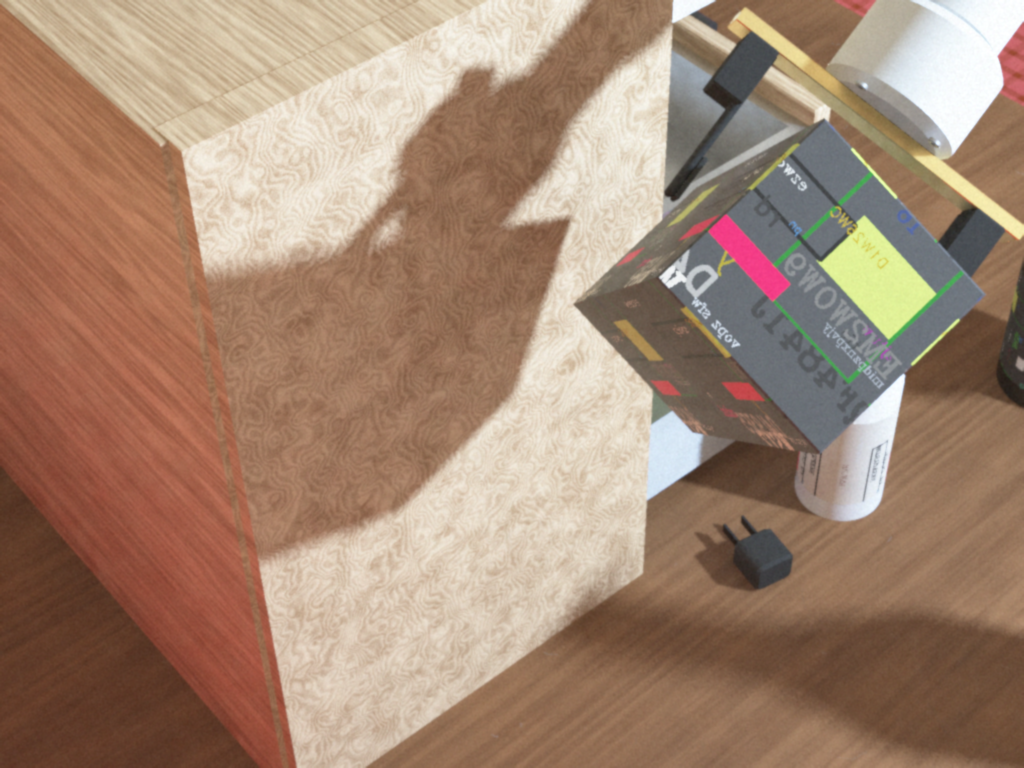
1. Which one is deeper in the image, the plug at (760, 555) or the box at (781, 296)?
the plug
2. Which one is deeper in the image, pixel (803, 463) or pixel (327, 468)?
pixel (803, 463)
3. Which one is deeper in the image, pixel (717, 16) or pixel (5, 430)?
pixel (717, 16)
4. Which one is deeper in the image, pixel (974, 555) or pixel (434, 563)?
pixel (974, 555)
